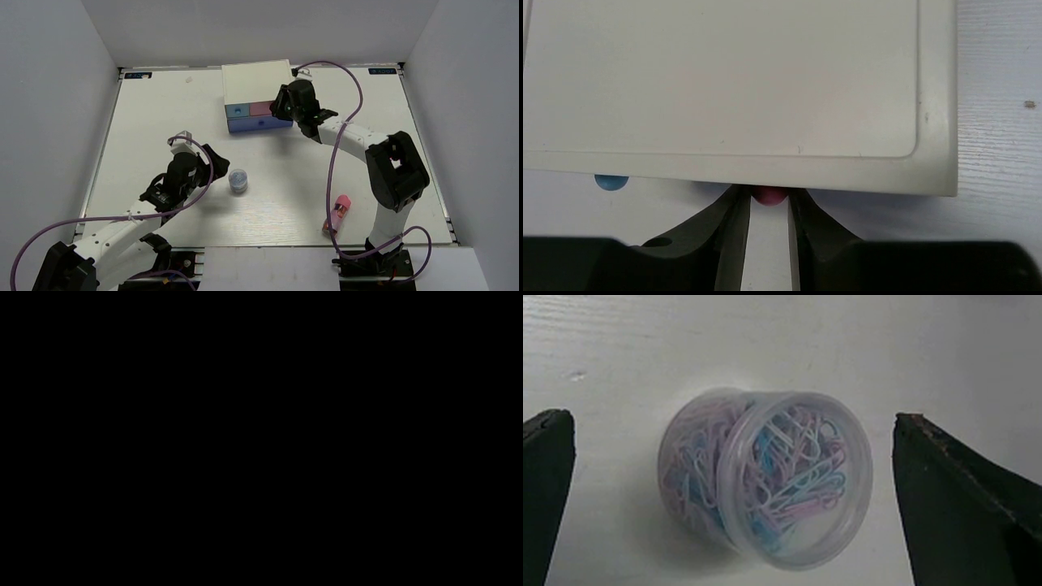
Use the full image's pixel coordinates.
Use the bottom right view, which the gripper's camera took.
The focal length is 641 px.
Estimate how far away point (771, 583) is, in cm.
26.6
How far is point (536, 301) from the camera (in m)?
0.216
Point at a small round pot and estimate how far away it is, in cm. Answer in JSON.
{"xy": [766, 476], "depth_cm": 20.8}
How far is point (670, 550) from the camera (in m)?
0.241
